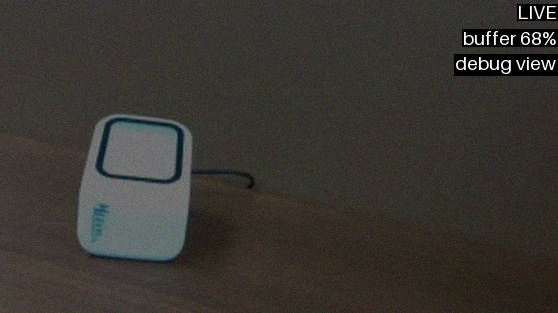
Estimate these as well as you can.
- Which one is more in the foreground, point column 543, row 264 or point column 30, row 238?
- That would be point column 30, row 238.
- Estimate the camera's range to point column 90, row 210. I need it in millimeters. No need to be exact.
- Its depth is about 451 millimeters.
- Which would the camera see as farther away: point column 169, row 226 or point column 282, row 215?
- That's point column 282, row 215.
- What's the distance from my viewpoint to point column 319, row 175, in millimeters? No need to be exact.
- Maybe 631 millimeters.
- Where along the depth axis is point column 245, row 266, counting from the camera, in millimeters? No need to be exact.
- The camera is 491 millimeters from point column 245, row 266.
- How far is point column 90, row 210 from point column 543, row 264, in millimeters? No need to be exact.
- About 450 millimeters.
